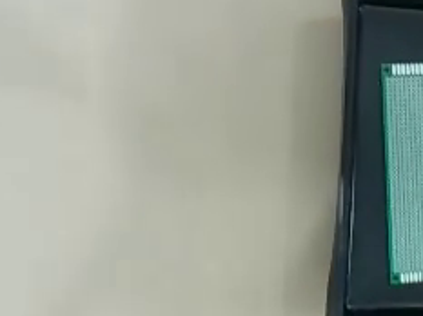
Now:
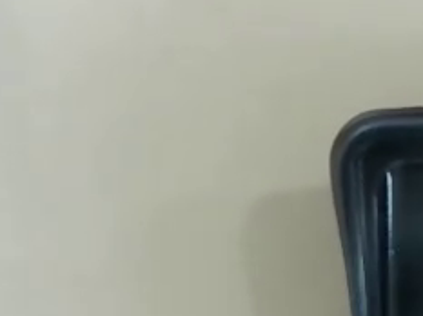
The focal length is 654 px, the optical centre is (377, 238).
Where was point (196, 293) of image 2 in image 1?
[260, 64]
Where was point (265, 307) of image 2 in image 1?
[292, 73]
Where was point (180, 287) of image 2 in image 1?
[252, 61]
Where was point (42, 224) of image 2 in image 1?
[188, 28]
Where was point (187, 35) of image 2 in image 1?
out of view
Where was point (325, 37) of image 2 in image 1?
out of view
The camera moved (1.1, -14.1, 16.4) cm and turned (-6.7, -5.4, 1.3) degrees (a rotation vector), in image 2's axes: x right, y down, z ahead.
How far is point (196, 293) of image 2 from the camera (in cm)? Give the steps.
In image 1: (260, 64)
Lens distortion: too large to triangulate
Estimated depth ≈ 15.6 cm
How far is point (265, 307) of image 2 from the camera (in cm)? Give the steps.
In image 1: (292, 73)
Lens distortion: too large to triangulate
Estimated depth ≈ 15.9 cm
